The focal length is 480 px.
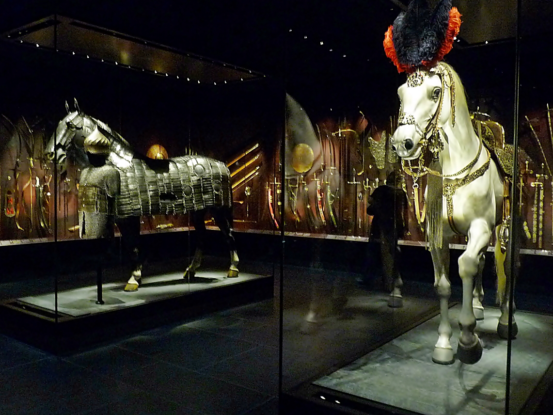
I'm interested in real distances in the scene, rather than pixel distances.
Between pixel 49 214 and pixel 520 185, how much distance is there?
422cm

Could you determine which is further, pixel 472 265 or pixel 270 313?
pixel 270 313

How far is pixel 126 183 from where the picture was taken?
4.61 metres

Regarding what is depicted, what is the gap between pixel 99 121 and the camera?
4.43 m

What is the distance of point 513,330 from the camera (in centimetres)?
233

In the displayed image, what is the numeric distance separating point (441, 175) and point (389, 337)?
1.14 metres

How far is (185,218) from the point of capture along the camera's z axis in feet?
16.3

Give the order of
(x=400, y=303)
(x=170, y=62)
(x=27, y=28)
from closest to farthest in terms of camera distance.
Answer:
(x=400, y=303)
(x=27, y=28)
(x=170, y=62)

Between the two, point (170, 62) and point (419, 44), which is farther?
point (170, 62)

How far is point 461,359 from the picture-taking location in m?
2.55

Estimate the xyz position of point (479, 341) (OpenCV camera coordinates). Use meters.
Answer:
(1.05, 0.70, 2.51)

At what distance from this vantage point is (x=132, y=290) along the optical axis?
4740mm

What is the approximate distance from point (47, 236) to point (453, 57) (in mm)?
4100

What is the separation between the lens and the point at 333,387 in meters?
2.64

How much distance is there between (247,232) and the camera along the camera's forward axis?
5041 millimetres

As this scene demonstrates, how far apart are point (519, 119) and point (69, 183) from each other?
363 centimetres

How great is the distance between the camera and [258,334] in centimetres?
446

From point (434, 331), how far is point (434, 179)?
88 centimetres

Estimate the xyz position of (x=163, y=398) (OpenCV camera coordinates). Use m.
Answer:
(-0.73, 1.23, 3.06)

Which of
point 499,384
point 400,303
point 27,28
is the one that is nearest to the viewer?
point 499,384

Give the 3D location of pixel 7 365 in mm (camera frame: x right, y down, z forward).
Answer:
(-2035, 1197, 3559)

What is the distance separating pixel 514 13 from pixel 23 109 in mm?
4274

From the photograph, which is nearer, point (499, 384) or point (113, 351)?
point (499, 384)
